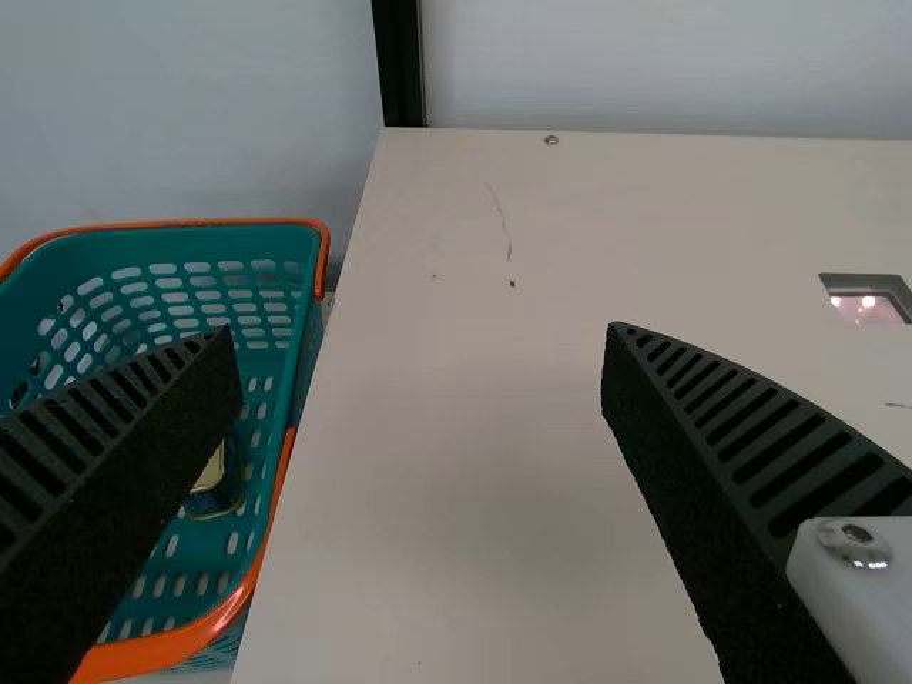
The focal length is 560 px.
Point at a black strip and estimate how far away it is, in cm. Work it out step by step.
Location: (401, 36)
Opposite edges: (378, 64), (421, 62)
Size in the image = √((421 - 378)² + (64 - 62)²) = 43 px
Physical size ≈ 3.9 cm
Depth = focal length · physical size / size in the image = 560 · 3.9 / 43 = 50.8 cm
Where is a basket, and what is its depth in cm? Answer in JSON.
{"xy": [93, 295], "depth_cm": 53.3}
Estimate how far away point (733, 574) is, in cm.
7.7
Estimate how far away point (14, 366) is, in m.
0.450
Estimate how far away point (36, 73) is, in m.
0.567
